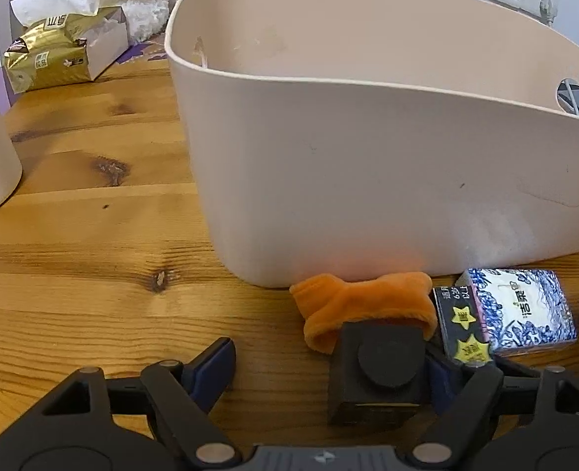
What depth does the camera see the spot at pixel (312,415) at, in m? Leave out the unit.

0.15

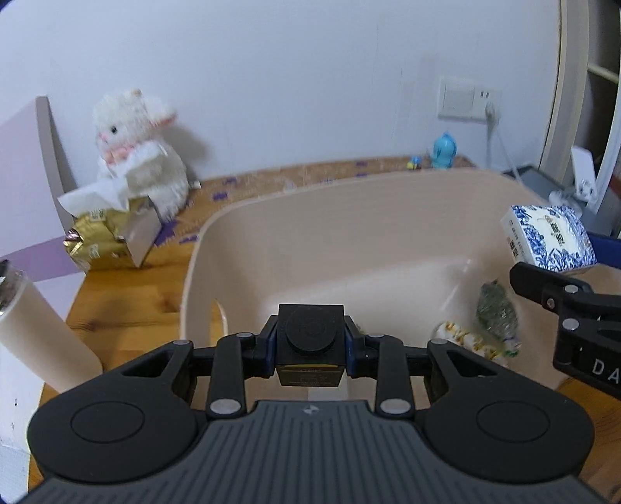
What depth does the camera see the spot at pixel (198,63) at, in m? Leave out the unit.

0.39

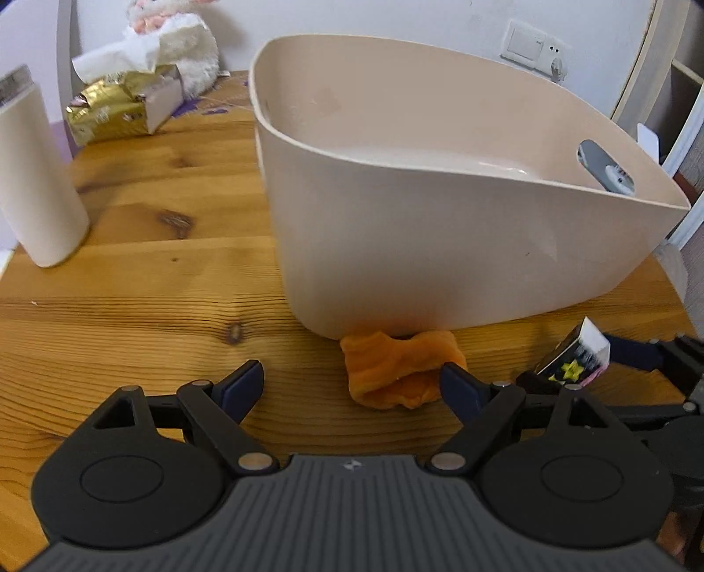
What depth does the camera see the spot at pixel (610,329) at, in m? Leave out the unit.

0.21

